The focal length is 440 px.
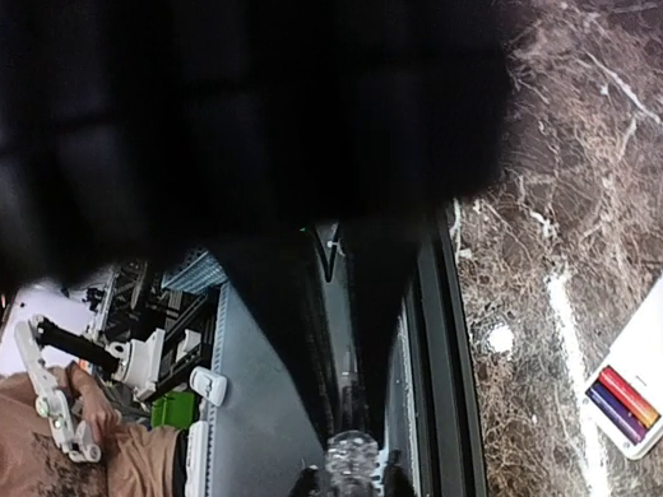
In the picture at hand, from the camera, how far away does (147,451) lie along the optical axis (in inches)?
31.98

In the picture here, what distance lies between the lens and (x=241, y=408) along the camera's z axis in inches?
21.85

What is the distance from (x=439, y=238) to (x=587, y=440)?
211 mm

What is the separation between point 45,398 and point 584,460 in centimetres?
88.2

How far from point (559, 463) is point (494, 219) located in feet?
0.616

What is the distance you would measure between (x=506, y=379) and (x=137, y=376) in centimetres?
85.2

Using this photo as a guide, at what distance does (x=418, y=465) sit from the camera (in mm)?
293

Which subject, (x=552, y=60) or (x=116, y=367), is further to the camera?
(x=116, y=367)

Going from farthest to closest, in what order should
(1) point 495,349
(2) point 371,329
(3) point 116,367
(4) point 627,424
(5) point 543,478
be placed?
1. (3) point 116,367
2. (1) point 495,349
3. (5) point 543,478
4. (4) point 627,424
5. (2) point 371,329

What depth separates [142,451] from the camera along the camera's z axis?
0.812 metres

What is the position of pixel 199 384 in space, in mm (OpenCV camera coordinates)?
(-212, 215, 654)

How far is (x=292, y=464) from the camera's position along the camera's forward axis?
42.0 cm

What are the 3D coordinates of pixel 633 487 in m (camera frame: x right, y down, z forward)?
(0.159, 0.126, 0.168)

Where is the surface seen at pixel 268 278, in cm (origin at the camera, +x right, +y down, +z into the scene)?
(-1.4, 0.6, 9.4)

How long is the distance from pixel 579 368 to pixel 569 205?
4.45 inches

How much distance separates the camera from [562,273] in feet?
0.848

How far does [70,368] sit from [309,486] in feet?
3.344

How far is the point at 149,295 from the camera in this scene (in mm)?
2502

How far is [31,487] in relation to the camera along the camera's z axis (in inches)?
26.07

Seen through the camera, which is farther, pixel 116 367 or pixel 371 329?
pixel 116 367

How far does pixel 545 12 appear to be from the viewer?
34.6 centimetres

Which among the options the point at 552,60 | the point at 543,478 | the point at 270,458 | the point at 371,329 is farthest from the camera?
the point at 270,458

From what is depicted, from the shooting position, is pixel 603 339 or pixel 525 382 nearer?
pixel 603 339
